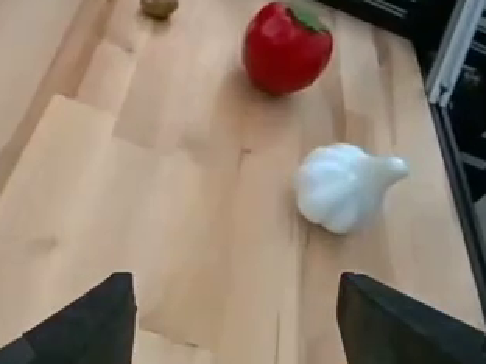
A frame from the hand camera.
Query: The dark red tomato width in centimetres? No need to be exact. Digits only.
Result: 7
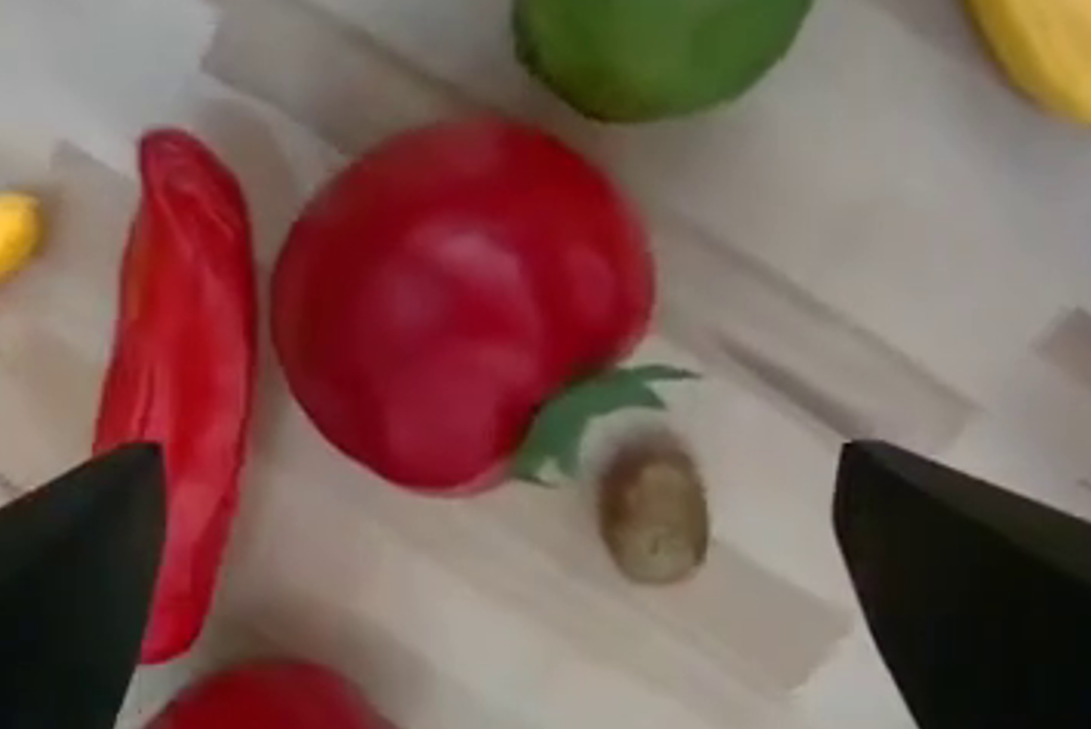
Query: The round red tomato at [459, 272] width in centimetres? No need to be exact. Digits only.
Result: 7
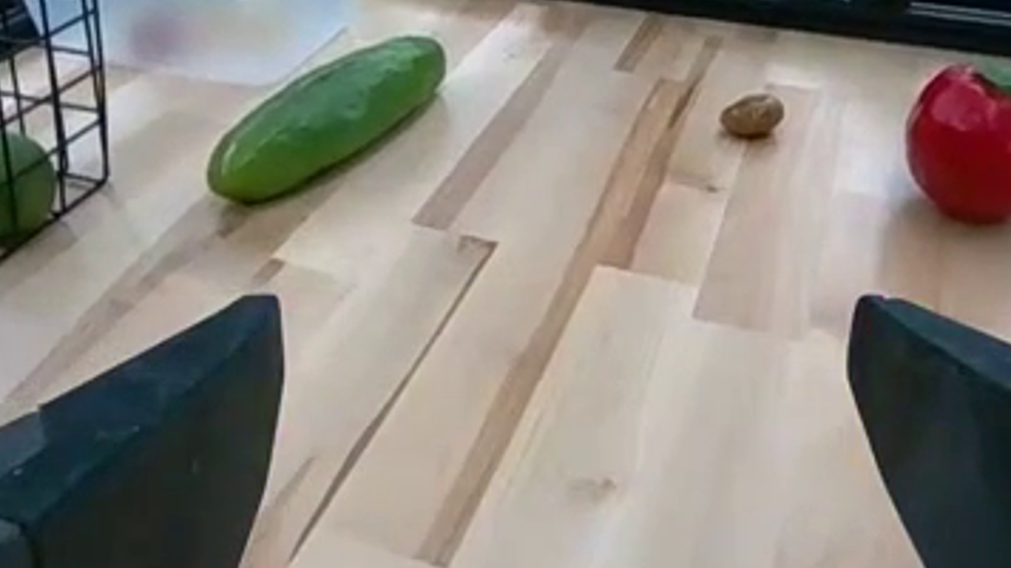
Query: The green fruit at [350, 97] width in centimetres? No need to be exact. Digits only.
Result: 4
